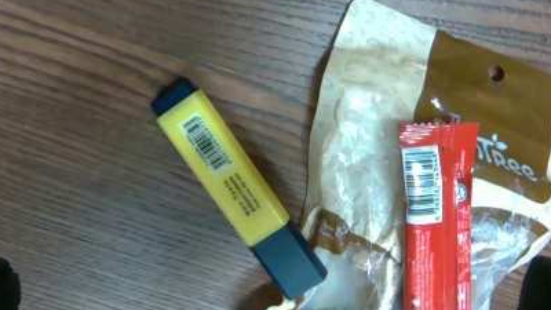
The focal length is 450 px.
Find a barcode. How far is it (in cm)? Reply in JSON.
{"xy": [423, 175], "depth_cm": 18.7}
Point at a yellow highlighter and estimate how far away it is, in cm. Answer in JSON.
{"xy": [190, 120], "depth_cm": 20.6}
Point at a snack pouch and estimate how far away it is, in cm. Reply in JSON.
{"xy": [408, 75], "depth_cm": 20.5}
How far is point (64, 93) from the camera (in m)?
0.217
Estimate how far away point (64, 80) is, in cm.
21.6
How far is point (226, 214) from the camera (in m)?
0.212
